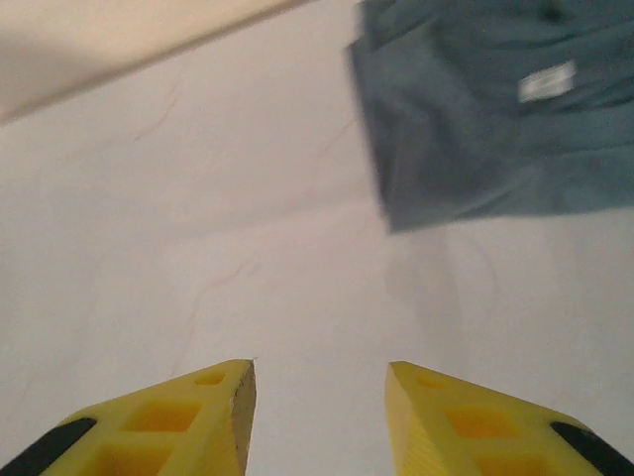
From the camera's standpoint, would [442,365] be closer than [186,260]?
Yes

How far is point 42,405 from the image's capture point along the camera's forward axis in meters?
0.426

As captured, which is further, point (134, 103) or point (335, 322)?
point (134, 103)

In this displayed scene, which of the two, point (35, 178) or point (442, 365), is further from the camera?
point (35, 178)

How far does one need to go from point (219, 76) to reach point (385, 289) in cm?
24.8

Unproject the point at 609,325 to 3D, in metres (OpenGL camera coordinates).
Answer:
(0.215, -0.064, -0.282)

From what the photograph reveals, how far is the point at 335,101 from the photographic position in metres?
0.336

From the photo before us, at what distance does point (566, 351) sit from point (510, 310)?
0.157 ft

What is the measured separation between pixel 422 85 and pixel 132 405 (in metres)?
0.289

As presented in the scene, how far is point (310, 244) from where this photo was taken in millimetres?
343

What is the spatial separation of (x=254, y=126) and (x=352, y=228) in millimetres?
131

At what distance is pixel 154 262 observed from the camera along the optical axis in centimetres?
38.6

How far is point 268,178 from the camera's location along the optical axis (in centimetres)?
35.3

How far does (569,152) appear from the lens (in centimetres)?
26.0

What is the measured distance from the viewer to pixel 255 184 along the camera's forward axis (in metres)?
0.357

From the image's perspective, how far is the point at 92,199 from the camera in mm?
407

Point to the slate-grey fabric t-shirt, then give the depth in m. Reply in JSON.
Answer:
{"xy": [495, 129], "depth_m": 0.277}

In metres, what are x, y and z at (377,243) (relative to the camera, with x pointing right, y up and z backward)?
(0.053, -0.005, -0.327)
